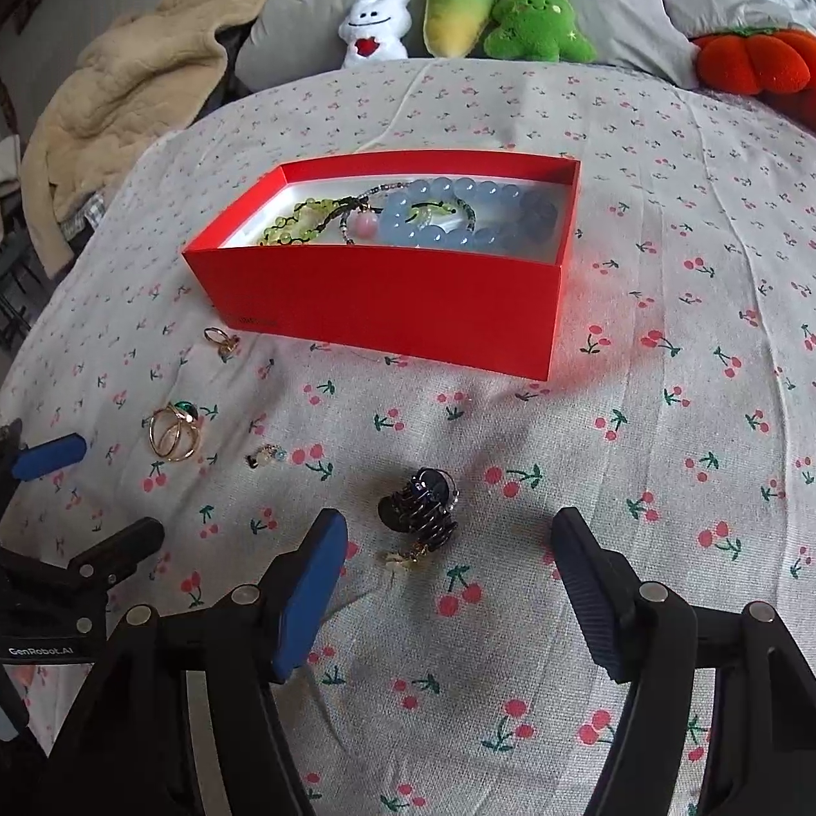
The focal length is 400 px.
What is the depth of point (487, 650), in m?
0.104
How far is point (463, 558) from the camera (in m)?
0.124
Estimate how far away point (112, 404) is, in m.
0.178
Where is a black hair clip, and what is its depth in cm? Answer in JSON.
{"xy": [419, 509], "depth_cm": 12.6}
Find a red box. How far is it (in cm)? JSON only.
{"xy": [469, 309], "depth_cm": 13.6}
